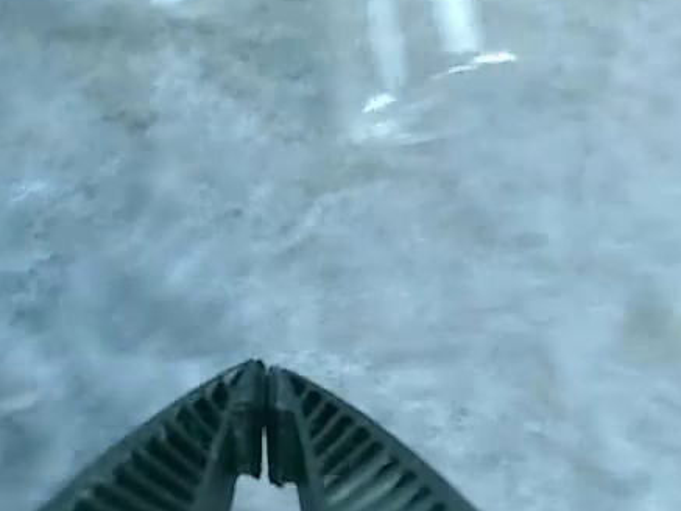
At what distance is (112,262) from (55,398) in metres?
0.030

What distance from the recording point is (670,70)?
0.208 meters

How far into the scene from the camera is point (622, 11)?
20.7cm

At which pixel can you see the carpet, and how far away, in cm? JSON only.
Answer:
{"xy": [549, 346], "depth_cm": 17.7}

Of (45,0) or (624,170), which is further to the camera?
(624,170)

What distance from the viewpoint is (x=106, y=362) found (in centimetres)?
14.3

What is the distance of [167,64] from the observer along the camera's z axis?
160 millimetres

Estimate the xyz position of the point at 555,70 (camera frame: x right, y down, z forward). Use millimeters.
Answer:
(59, -51, 195)

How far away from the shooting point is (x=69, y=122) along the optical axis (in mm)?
150

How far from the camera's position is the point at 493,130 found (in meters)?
0.184

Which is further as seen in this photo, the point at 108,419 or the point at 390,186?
the point at 390,186

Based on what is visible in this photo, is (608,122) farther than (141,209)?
Yes

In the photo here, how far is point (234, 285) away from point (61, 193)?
0.041m

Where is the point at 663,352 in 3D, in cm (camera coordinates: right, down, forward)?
(8.4, 2.5, 18.7)

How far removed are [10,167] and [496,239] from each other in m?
0.114

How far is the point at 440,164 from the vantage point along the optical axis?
0.582ft

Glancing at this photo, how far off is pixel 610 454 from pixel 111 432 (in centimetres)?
11.9

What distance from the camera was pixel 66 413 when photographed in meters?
0.139
